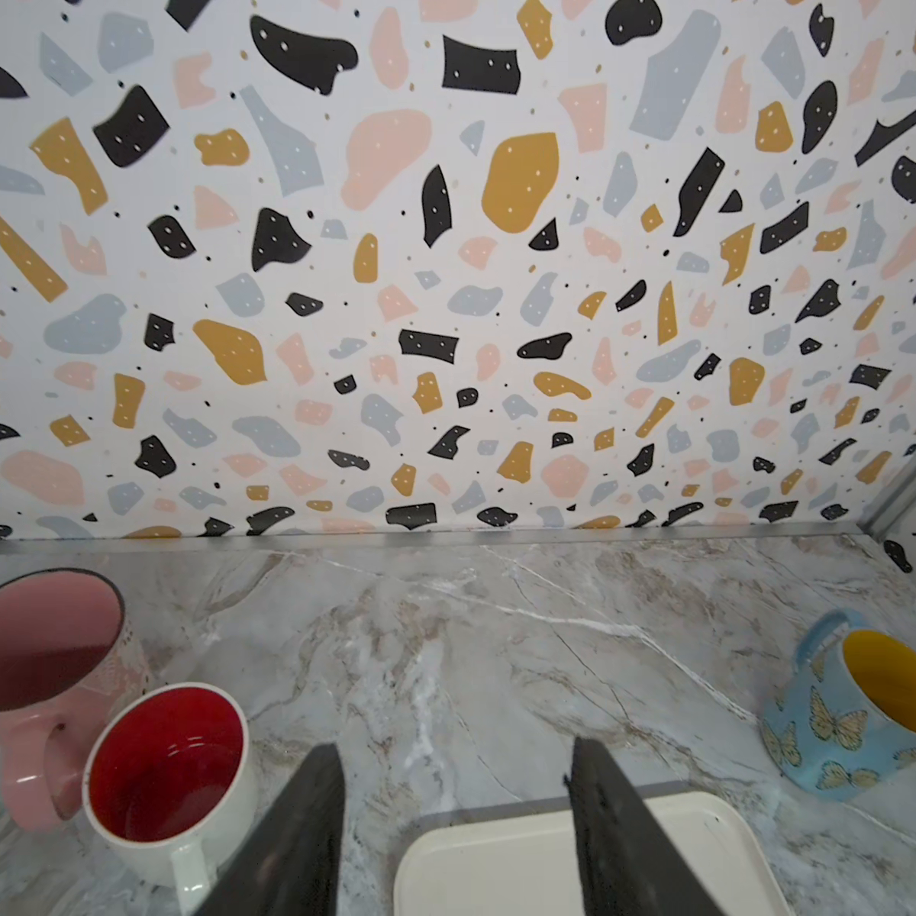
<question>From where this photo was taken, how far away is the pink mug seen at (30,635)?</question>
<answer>approx. 0.322 m</answer>
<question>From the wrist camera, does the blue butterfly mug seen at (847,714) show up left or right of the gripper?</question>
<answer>right</answer>
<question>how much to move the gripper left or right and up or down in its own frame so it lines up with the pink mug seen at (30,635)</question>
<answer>left: 0.271 m, down: 0.141 m</answer>
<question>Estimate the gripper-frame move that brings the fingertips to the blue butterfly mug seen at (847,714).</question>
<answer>right: 0.282 m, down: 0.226 m, forward: 0.199 m</answer>
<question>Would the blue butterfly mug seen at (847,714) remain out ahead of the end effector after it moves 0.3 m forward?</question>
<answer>no</answer>
